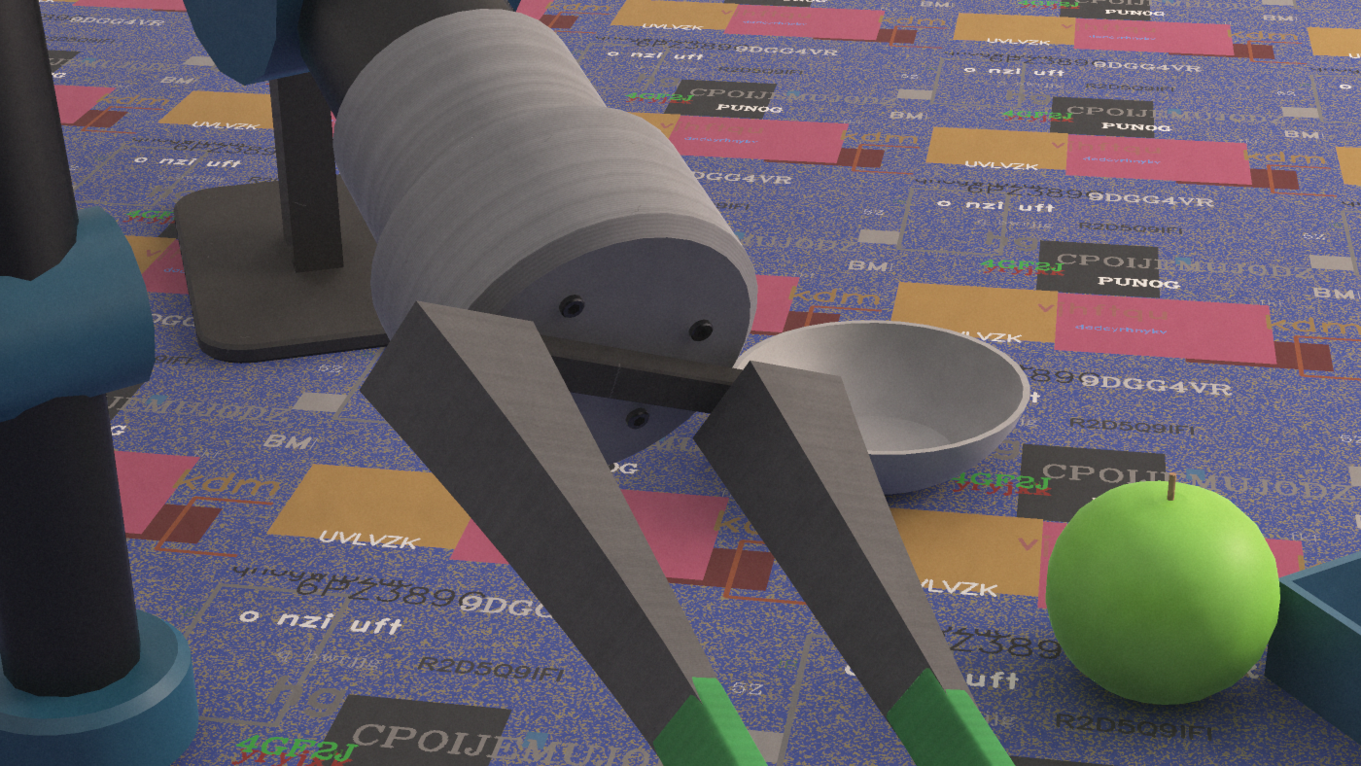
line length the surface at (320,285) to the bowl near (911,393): 31.8 cm
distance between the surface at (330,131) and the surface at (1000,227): 36.7 cm
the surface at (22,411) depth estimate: 72.6 cm
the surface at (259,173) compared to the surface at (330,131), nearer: the surface at (330,131)
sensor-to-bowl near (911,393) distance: 102.7 cm
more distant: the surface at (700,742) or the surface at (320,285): the surface at (320,285)
